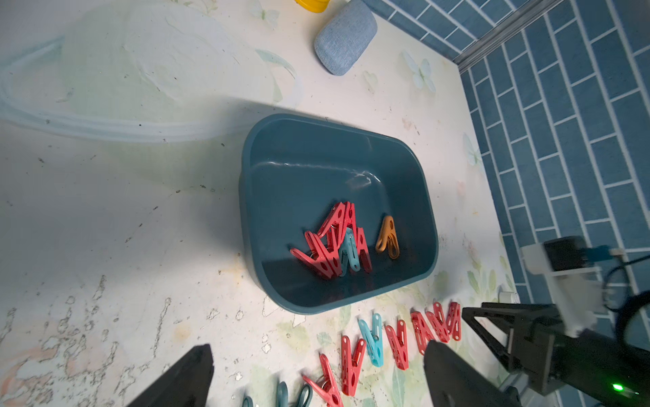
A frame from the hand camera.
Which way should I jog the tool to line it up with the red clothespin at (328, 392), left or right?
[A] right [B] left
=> [A]
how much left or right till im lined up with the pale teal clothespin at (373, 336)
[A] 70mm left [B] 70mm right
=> [B]
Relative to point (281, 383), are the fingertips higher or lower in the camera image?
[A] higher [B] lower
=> [A]
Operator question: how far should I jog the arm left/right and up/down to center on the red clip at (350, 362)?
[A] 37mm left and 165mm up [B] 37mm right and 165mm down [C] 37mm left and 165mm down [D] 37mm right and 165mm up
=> [B]
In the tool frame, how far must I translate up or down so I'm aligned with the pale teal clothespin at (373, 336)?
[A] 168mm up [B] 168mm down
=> [B]
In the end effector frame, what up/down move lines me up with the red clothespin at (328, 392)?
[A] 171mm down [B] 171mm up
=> [A]
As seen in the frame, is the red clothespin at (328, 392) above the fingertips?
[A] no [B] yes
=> [A]
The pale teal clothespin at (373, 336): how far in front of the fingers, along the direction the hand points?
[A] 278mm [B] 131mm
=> [B]
